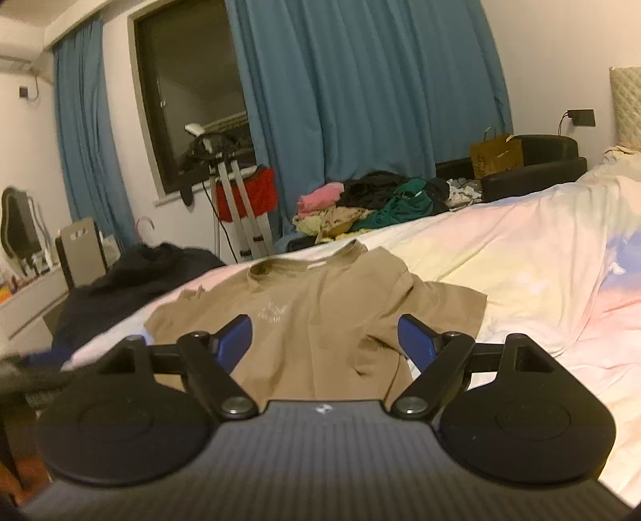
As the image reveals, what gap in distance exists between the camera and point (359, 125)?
5.106 feet

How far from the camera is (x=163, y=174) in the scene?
1.775 m

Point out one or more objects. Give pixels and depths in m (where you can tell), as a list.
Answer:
- bed [521,261]: 0.433 m
- black armchair [541,160]

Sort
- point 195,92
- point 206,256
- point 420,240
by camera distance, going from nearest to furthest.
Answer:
point 420,240, point 206,256, point 195,92

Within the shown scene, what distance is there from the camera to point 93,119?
1.435m

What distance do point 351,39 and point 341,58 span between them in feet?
0.474

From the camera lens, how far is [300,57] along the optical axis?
4.622 ft

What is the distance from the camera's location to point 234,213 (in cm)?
119.2

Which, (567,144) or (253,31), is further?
(253,31)

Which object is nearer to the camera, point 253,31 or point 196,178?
point 253,31

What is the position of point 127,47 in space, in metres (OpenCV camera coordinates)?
(-1.406, -1.445, 1.368)

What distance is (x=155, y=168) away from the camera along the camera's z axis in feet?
5.564

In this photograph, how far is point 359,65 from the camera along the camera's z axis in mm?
1453

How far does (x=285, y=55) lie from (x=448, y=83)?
3.257ft

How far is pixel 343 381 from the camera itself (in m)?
0.308

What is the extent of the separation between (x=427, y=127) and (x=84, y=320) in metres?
1.800

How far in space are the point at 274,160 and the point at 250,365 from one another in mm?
1381

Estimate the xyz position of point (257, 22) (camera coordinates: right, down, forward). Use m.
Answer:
(-0.399, -1.327, 1.309)
